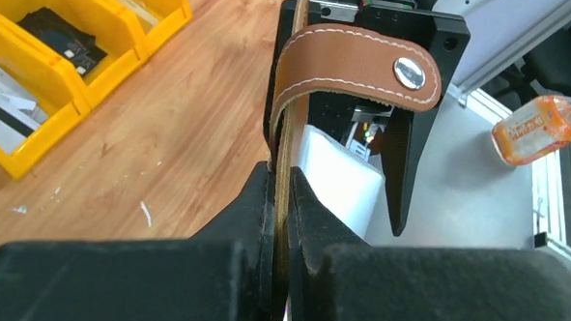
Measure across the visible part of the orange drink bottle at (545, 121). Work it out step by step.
Actual size ≈ 10.4 cm
Edges: (534, 99), (559, 148)
Size in pixels = √((559 - 534)² + (148 - 99)²) = 55 px
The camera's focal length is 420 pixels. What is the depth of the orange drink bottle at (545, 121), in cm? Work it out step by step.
Depth = focal length · actual size / size in pixels = 420 · 10.4 / 55 = 79.4 cm
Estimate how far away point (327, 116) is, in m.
0.280
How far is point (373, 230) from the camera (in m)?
0.651
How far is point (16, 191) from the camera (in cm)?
47.1
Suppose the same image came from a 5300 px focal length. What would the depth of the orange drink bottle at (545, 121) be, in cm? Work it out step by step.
Depth = focal length · actual size / size in pixels = 5300 · 10.4 / 55 = 1002.2 cm
